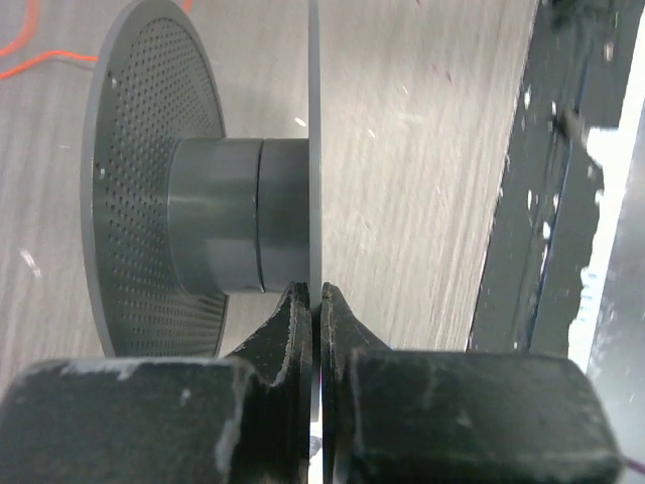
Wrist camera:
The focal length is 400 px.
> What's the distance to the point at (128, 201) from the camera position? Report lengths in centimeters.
13.5cm
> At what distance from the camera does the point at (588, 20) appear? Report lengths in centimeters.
36.6cm
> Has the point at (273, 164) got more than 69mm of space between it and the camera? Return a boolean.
true
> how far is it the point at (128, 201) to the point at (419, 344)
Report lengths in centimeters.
28.9cm
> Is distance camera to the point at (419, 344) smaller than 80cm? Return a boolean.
true
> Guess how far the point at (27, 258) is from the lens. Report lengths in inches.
11.9in
